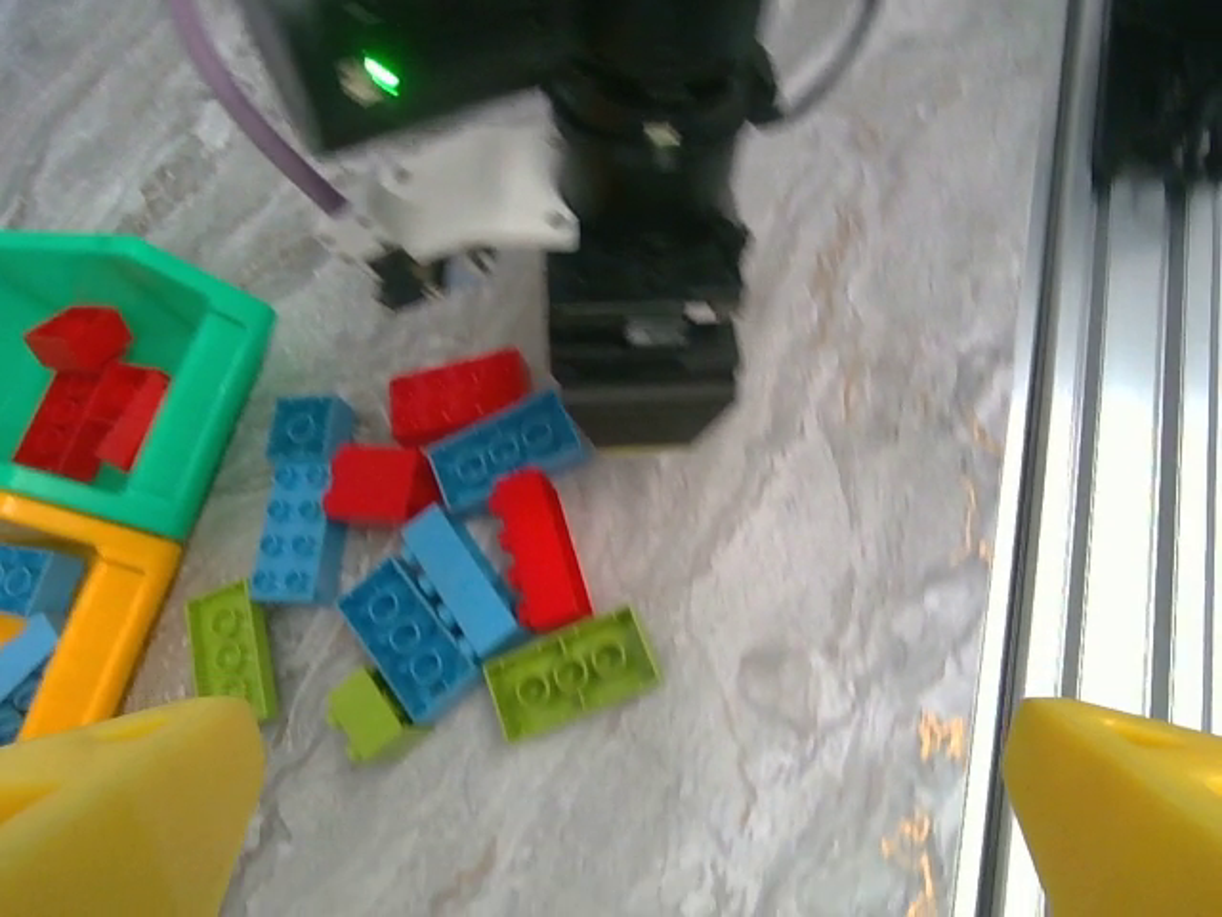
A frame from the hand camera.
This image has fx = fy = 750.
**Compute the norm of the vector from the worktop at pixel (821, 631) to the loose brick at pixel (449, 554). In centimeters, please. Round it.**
About 15cm

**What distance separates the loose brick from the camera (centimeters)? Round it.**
About 30cm

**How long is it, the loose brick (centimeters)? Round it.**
About 6cm

